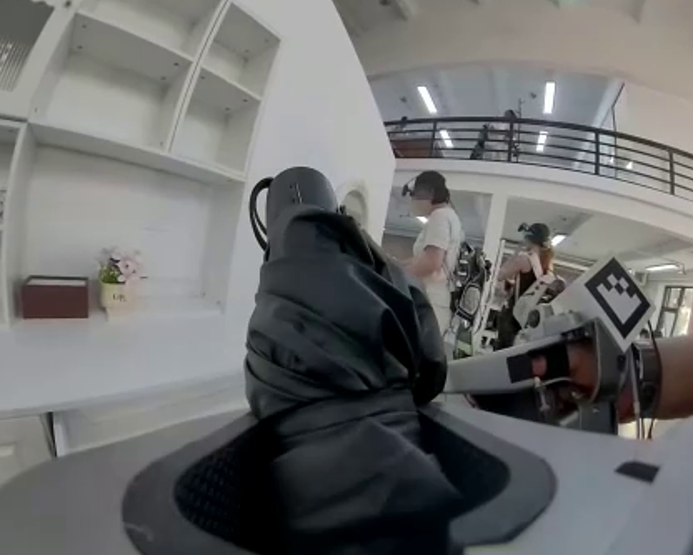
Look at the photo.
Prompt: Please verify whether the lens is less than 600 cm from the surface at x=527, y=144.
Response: yes

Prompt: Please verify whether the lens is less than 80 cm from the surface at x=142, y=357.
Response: yes

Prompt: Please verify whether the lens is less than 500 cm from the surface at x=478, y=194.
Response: yes

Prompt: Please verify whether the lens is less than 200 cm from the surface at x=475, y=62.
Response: no

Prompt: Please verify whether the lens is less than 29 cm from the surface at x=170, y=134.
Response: no

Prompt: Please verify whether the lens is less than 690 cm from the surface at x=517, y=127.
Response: yes

